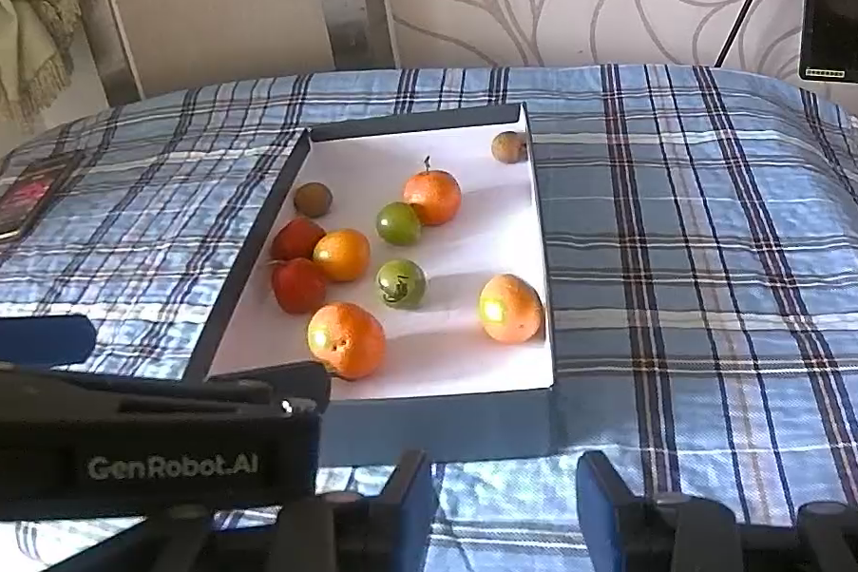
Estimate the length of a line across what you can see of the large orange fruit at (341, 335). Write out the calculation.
Real span: about 3.9 cm
Endpoints: (315, 313), (378, 366)
Span in pixels = sqrt((378 - 315)^2 + (366 - 313)^2) = 82 px
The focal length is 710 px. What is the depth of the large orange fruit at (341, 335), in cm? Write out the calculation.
Depth = focal length * real span / span in pixels = 710 * 3.9 / 82 = 33.8 cm
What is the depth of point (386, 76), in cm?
64.1
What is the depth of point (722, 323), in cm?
36.1
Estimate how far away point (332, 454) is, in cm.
30.1
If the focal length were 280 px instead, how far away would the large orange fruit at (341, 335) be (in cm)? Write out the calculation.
Depth = focal length * real span / span in pixels = 280 * 3.9 / 82 = 13.3 cm
